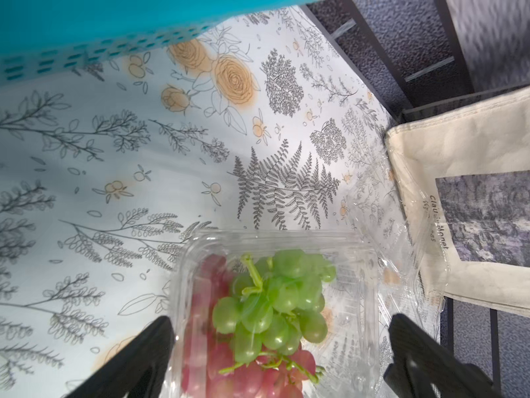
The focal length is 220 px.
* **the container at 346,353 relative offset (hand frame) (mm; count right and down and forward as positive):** 87, 203, 107
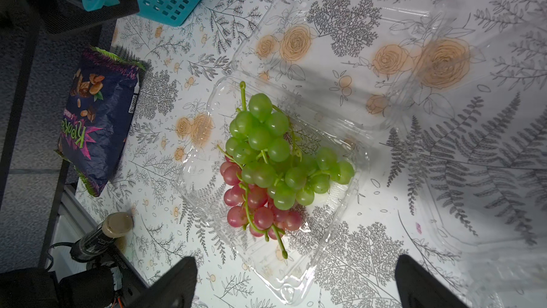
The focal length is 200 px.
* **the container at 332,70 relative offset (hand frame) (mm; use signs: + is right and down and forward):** 39, -63, 165
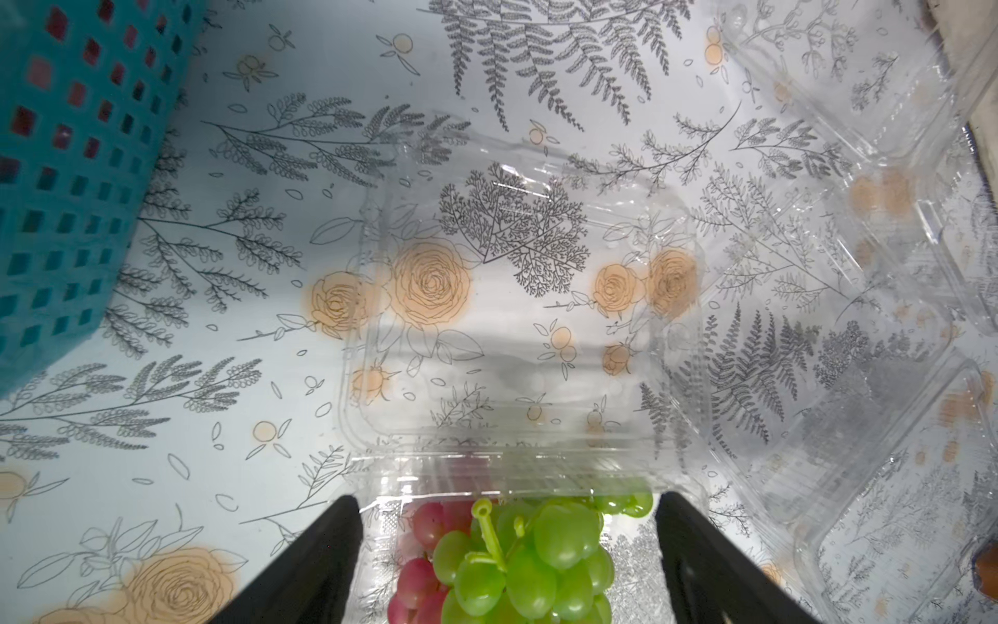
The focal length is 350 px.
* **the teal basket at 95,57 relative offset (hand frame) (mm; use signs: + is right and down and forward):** -118, -103, 59
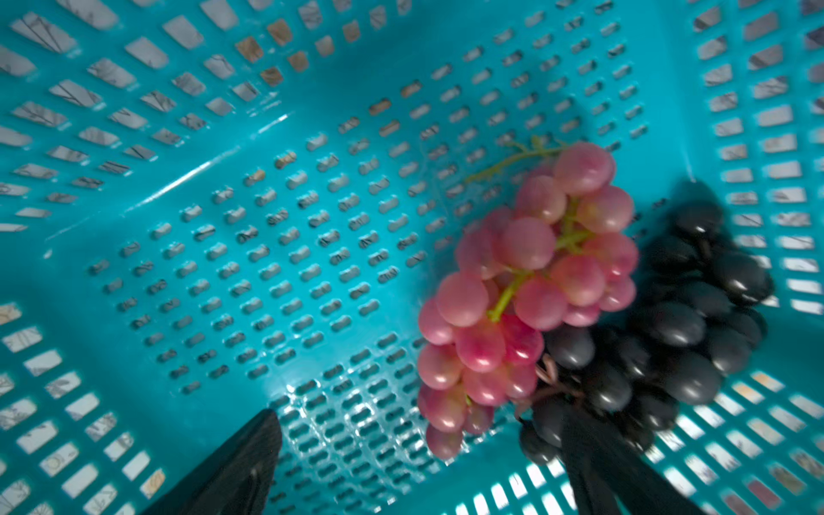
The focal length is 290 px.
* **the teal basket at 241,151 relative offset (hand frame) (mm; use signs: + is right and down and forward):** -80, -68, 76
